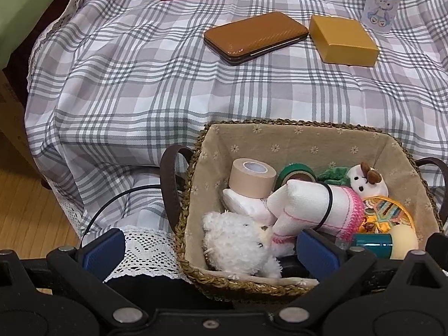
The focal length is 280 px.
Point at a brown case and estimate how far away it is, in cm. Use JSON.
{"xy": [255, 37], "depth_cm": 36.7}
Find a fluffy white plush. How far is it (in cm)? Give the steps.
Location: (239, 245)
Edge pixels: (203, 240), (270, 246)
Span in the image = √((270 − 203)² + (246 − 240)²) = 67 px
Actual span ≈ 5.6 cm
Distance from the camera = focal length × actual span ÷ span in the image = 280 × 5.6 ÷ 67 = 23.4 cm
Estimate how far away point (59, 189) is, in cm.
41.0
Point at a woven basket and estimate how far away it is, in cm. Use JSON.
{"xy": [300, 127], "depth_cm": 30.1}
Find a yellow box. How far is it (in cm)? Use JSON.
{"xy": [343, 45], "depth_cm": 33.3}
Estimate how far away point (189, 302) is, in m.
0.217
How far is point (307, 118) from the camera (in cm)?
31.0
